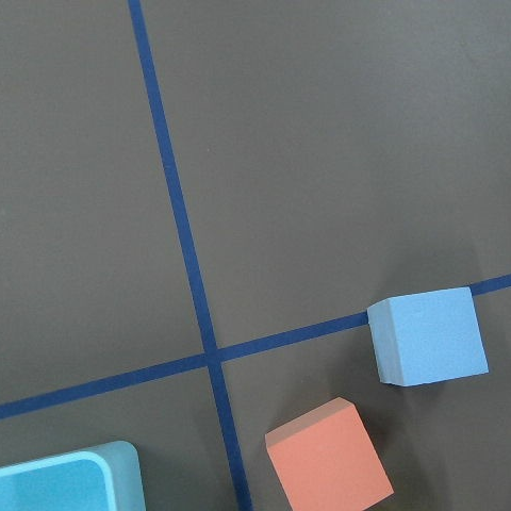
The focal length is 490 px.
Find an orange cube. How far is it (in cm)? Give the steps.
Position in the image: (328, 463)
Edge pixels: (282, 485), (373, 443)
Apparent span = √((373 - 282)² + (485 - 443)²) = 100 px
Physical span ≈ 6.3 cm
Depth = focal length × physical span / apparent span = 490 × 6.3 / 100 = 30.9 cm
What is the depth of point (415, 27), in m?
0.445
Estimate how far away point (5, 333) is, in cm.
36.1
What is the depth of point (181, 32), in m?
0.420
